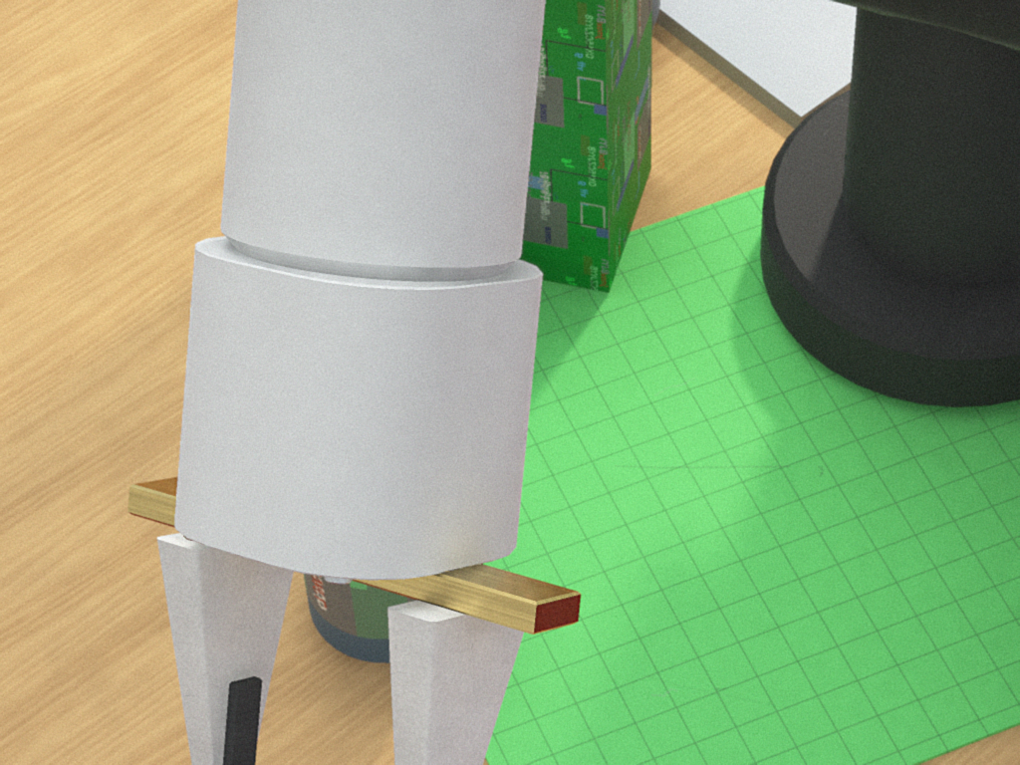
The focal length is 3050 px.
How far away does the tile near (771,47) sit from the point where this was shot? The tile near (771,47) lies at roughly 1.181 meters from the camera.
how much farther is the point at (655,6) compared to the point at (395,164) The camera's distance to the point at (655,6) is greater than its distance to the point at (395,164) by 0.644 meters.
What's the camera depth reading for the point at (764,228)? The range from the camera to the point at (764,228) is 1.096 meters.
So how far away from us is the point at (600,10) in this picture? From where the picture was taken, the point at (600,10) is about 1.002 meters away.
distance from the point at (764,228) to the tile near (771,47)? The tile near (771,47) lies at a distance from the point at (764,228) of about 0.114 meters.
